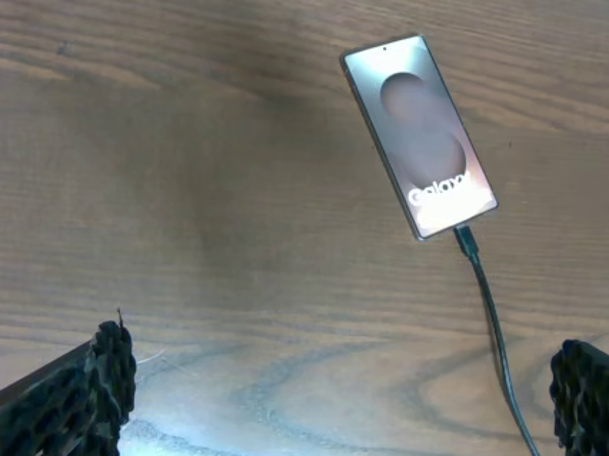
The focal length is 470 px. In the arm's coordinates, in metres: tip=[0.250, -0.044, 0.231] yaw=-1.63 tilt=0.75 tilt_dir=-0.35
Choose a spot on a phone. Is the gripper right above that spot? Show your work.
Phone: pixel (439, 180)
Spot straight below the gripper: (257, 336)
Error right in the image ≈ 0.135 m
Error up in the image ≈ 0.121 m
Image right, in the arm's axes = (cos(yaw), sin(yaw)) = (cos(-1.63), sin(-1.63)) = (-0.059, -0.998)
Image up, in the arm's axes = (-sin(yaw), cos(yaw)) = (0.998, -0.059)
Move = error right * image right + error up * image up = 0.135 * (-0.059, -0.998) + 0.121 * (0.998, -0.059) = (0.113, -0.142) m
New position = tip + move = (0.250, -0.044) + (0.113, -0.142) = (0.363, -0.186) m
Length of the move = sqrt(0.113^2 + (-0.142)^2) = 0.181 m
Lined up (within 0.02 m)? 0.181 >= 0.02, so no
